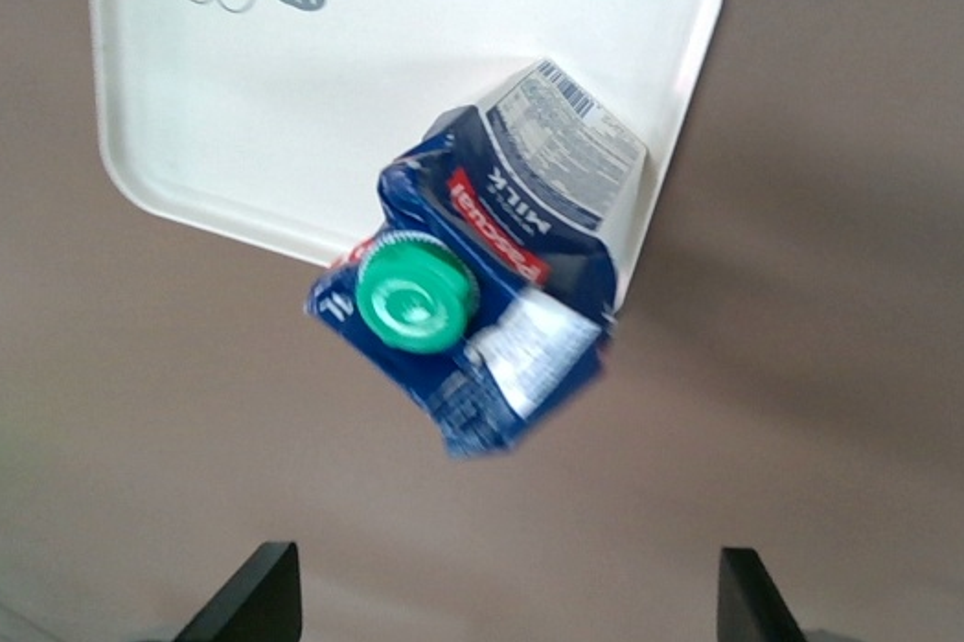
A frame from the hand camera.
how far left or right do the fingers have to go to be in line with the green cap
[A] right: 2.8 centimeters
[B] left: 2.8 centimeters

B

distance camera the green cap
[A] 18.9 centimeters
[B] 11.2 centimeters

A

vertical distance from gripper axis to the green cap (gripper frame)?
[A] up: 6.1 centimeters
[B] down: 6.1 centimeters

A

